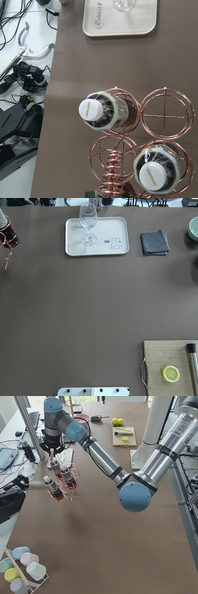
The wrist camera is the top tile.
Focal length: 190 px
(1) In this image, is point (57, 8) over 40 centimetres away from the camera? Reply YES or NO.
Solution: YES
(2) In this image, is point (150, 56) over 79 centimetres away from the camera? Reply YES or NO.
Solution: NO
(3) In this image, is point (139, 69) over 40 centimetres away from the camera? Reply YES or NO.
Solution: YES
